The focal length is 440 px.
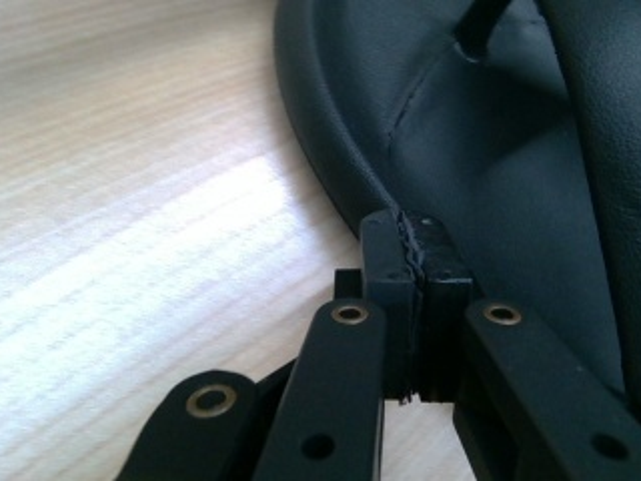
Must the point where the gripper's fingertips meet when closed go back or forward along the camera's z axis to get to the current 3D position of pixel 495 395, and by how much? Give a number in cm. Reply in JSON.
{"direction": "back", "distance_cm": 5.0}

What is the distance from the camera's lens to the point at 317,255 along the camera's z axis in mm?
121

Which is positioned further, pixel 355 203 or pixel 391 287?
pixel 355 203

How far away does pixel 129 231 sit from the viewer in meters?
0.113

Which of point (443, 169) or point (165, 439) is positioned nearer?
point (165, 439)

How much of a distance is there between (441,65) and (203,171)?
0.088m

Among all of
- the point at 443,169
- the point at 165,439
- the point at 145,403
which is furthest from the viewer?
the point at 443,169

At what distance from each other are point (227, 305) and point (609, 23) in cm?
10.5

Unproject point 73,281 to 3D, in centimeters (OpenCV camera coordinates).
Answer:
(-5.8, 1.0, 10.7)

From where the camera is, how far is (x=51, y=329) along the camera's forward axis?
0.103m

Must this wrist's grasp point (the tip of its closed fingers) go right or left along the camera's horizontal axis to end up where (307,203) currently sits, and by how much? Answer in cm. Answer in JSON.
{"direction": "left", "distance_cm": 2.3}

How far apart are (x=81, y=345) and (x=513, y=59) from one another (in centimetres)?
16.7

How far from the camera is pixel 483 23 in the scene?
152 millimetres

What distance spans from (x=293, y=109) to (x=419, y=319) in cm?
7.6

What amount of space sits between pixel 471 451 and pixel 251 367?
57 mm

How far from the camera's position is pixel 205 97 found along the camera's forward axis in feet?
0.421

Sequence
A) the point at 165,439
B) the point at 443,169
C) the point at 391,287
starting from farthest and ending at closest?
the point at 443,169 → the point at 391,287 → the point at 165,439

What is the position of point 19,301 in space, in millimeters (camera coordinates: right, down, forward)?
(-68, 14, 103)

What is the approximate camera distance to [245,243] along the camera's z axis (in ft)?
0.388

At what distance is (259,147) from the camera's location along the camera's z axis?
12.7 centimetres

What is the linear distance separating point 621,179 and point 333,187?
2.61 inches

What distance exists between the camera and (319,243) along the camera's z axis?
123 millimetres

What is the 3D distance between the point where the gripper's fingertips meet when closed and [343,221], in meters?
0.021

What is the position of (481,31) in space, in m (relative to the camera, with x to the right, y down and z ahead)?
(0.059, -0.077, 0.154)

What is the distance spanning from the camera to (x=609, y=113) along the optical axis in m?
0.080

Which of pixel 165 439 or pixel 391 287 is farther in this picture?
pixel 391 287

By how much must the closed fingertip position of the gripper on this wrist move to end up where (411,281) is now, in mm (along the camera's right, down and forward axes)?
(-3, 1, -36)
